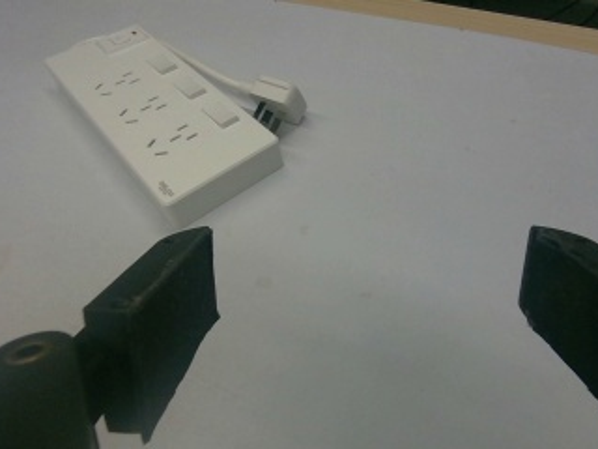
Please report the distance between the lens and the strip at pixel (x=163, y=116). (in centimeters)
29.7 cm, roughly.

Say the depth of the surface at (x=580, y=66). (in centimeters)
Its depth is about 34.4 cm.

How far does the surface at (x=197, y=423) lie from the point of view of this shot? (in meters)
The surface at (x=197, y=423) sits about 0.196 m away.

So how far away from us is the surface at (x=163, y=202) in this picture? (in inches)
I'd estimate 9.8 in.

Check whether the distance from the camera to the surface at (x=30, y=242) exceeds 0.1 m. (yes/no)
Yes

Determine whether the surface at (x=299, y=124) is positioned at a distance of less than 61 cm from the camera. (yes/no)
Yes

